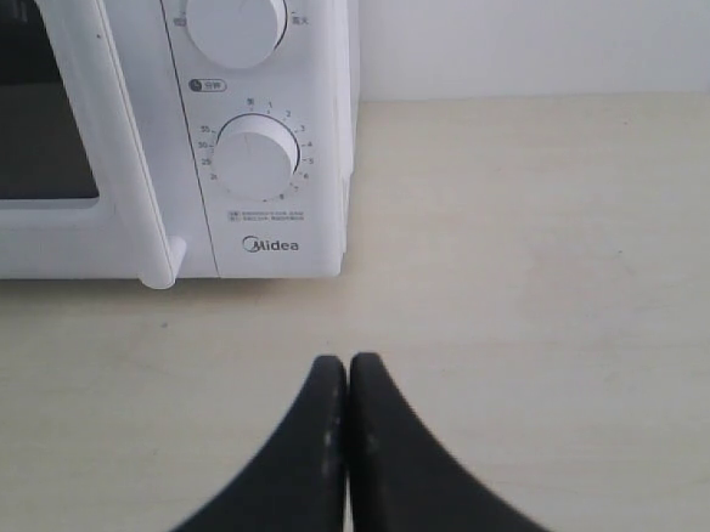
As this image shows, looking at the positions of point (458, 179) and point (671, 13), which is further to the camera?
point (671, 13)

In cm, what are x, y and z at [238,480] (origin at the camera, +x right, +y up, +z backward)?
(-1.4, -2.6, -7.6)

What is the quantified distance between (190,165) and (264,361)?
0.404 ft

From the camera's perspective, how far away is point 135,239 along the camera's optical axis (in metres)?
0.338

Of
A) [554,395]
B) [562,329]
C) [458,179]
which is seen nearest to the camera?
[554,395]

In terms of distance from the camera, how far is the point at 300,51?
295 mm

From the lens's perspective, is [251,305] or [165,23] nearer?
[165,23]

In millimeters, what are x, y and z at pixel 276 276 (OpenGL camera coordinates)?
(-51, -7, -391)

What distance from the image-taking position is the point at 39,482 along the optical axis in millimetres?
304

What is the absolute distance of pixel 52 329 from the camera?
39.0 centimetres

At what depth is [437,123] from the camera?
24.28 inches

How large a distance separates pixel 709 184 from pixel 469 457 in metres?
0.348

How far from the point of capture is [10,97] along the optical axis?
0.324m

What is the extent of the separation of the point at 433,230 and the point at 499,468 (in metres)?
0.207

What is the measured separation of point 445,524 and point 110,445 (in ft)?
0.973

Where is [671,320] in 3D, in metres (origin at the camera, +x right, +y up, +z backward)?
(0.196, -0.033, -0.378)

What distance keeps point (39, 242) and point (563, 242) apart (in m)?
0.359

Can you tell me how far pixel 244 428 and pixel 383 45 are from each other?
0.447 meters

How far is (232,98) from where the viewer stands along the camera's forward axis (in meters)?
0.312

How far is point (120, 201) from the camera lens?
0.323 meters

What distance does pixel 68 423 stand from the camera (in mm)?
332

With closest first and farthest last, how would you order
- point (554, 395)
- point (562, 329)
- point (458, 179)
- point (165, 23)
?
point (165, 23) < point (554, 395) < point (562, 329) < point (458, 179)

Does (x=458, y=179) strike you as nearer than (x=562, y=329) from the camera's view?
No
